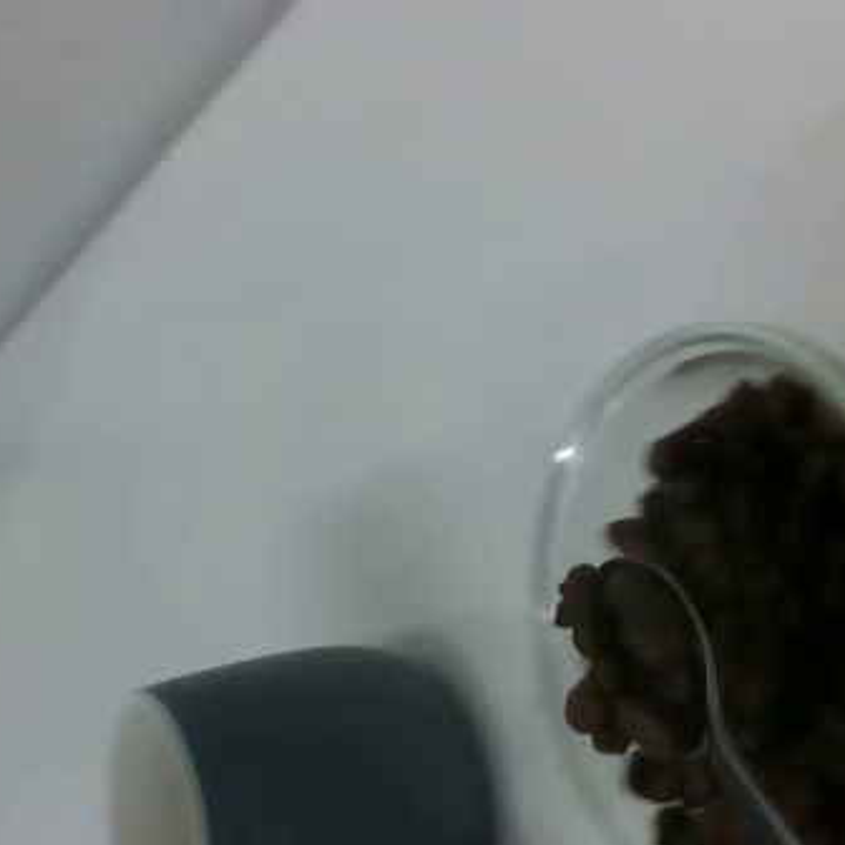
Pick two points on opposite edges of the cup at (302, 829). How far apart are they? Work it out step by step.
True size ≈ 10.9 cm
Endpoints: (114, 839), (493, 819)
Apparent size = √((493 − 114)² + (839 − 819)²) = 380 px
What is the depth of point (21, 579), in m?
0.812
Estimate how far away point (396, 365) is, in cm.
44.6
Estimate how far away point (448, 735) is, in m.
0.408
